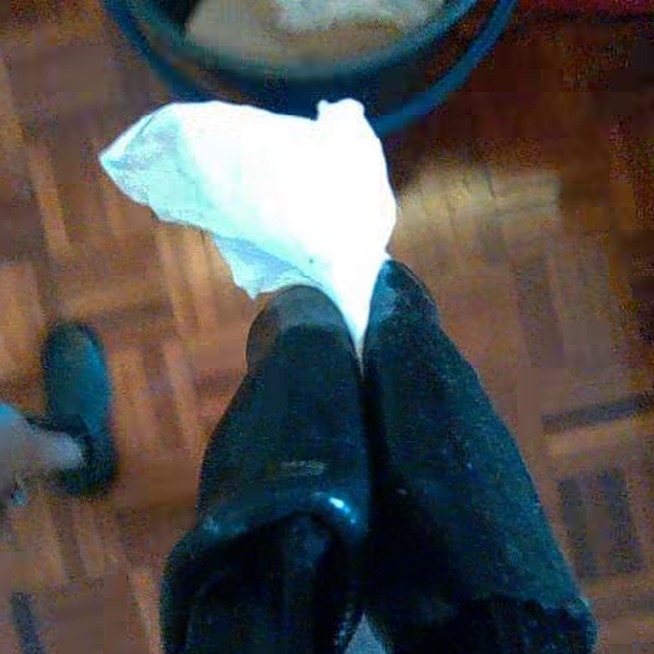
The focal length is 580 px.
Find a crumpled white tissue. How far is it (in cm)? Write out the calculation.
Pixel: (260, 196)
Opposite edges: (145, 116), (388, 242)
Size in the image = √((388 − 145)² + (242 − 116)²) = 274 px
Physical size ≈ 3.9 cm
Distance = focal length × physical size ÷ size in the image = 580 × 3.9 ÷ 274 = 8.3 cm
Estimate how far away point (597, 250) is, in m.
0.59
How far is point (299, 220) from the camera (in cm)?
8.0
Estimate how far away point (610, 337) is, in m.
0.59
